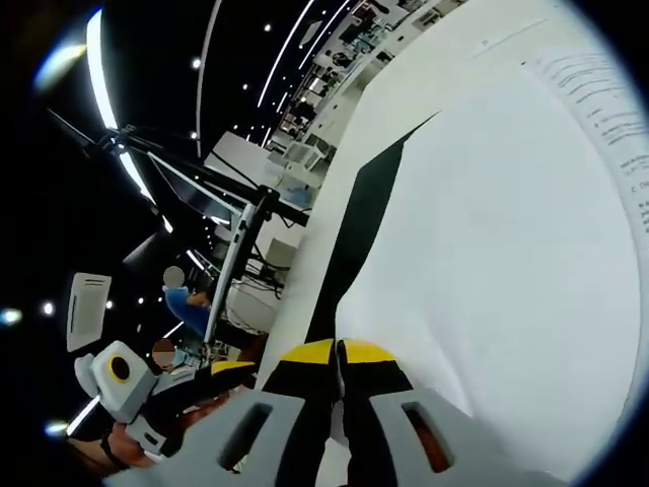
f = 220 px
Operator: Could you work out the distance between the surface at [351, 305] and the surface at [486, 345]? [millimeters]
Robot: 131 mm.
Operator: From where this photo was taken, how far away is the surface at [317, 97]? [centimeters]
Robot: 431.9 cm.
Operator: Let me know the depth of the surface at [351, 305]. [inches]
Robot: 7.5 in.
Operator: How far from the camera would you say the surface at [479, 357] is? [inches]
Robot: 2.8 in.
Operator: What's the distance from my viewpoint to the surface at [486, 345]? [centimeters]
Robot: 7.2 cm.
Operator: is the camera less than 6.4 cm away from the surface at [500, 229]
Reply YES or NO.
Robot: NO.
